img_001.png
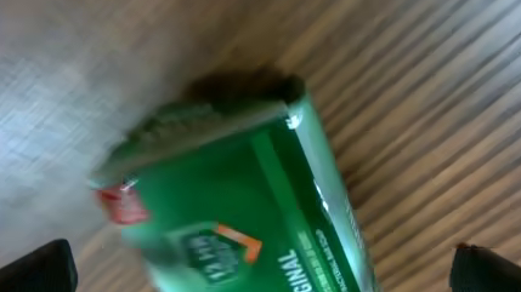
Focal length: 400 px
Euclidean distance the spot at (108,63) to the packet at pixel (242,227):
5.4 centimeters
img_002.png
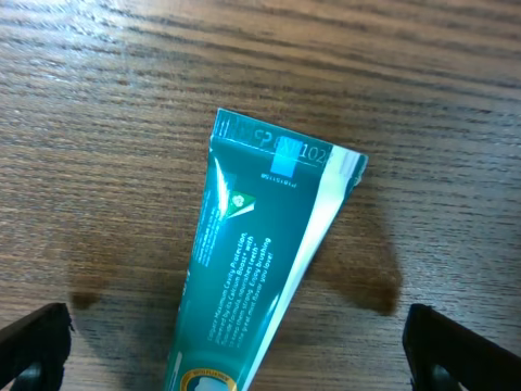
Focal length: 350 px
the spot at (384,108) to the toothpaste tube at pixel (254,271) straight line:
4.6 centimeters
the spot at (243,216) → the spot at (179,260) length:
2.6 centimeters
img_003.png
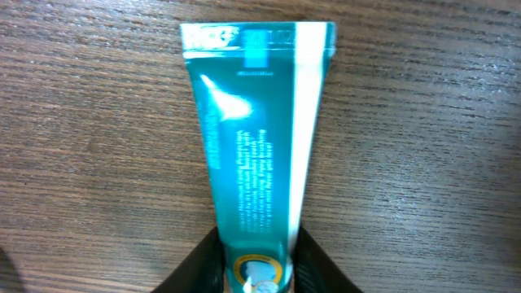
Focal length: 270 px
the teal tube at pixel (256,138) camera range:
6.4 centimeters
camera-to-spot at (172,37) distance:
6.2 centimeters
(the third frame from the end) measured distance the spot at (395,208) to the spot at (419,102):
3.5 centimeters
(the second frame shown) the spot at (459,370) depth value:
7.4 centimeters
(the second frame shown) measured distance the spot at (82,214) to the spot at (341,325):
7.7 centimeters
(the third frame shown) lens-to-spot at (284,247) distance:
7.8 centimeters
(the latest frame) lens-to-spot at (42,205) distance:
8.8 centimeters
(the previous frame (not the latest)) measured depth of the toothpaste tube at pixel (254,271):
7.9 centimeters
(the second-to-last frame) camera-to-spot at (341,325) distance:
10.3 centimeters
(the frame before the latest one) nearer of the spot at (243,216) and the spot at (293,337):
the spot at (243,216)
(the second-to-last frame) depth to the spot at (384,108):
7.9 centimeters
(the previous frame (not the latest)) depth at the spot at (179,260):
9.2 centimeters
